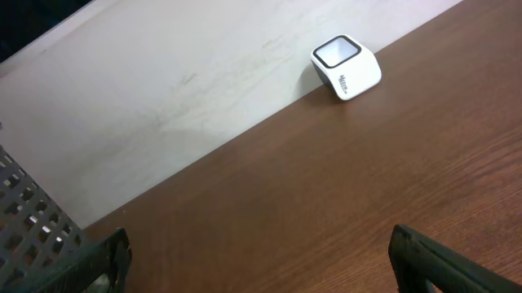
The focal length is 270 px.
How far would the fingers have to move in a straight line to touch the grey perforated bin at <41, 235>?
approx 361 millimetres
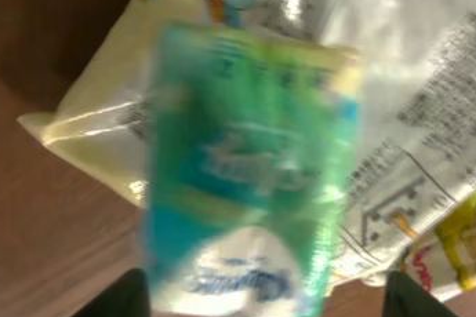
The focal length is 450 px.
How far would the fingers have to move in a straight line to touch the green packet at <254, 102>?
approx 41 millimetres
